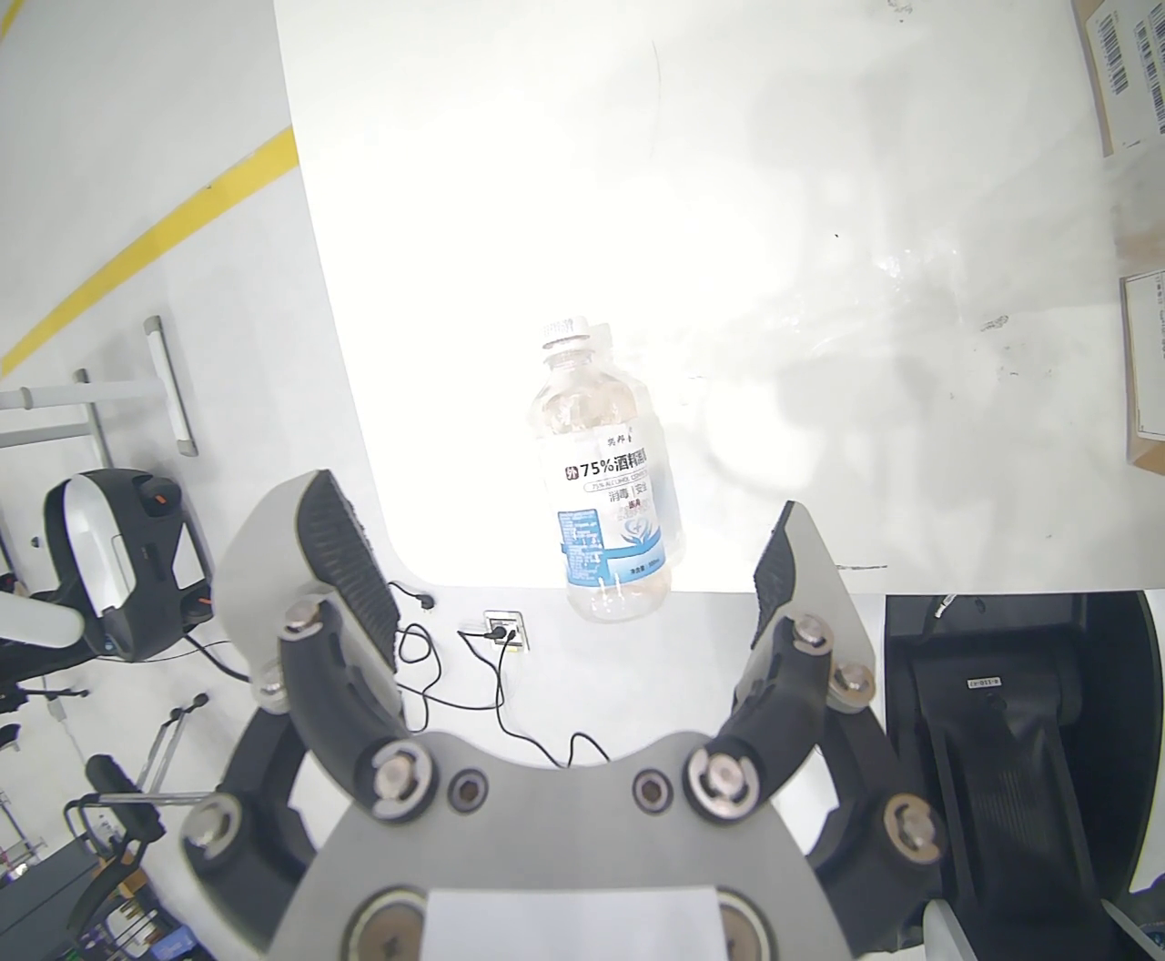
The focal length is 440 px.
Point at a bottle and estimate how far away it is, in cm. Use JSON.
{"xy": [584, 419], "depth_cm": 24.3}
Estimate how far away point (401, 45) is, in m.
0.277
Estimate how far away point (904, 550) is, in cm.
24.6
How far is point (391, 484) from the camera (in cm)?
37.5
